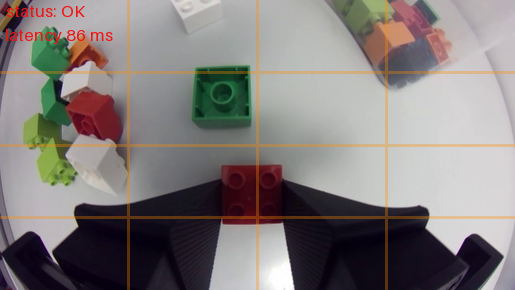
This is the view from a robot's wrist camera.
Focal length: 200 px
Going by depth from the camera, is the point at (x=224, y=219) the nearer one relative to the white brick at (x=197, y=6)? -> Yes
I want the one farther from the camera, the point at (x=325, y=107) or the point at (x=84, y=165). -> point at (x=325, y=107)
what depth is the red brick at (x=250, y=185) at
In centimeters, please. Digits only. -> 9.7
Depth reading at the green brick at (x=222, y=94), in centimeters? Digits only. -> 11.5
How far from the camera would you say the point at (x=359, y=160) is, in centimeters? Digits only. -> 12.7
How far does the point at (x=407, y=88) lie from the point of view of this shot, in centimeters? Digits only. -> 13.8
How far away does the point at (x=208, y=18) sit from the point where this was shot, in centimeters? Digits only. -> 13.0
